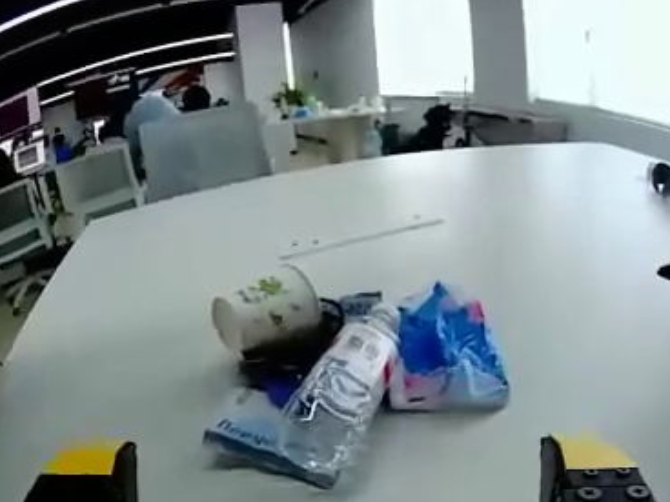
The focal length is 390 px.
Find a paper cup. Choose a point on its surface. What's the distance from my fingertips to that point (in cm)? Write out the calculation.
Where the fingertips would meet: pixel (319, 431), depth: about 12.4 cm
Paper cup: pixel (275, 308), depth: about 33.1 cm
Forward = object depth - fingertip depth = 33.1 - 12.4 = 20.7 cm
Right of the fingertips: about -4.2 cm
Down from the fingertips: about -2.8 cm
Total distance = sqrt(forward^2 + right^2 + down^2) = sqrt(20.7^2 + (-4.2)^2 + (-2.8)^2) = 21.3 cm
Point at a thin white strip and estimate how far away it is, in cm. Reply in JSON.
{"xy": [230, 53], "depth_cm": 531.4}
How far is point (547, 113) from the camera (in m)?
2.29
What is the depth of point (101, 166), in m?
2.12
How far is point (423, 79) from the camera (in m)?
3.52
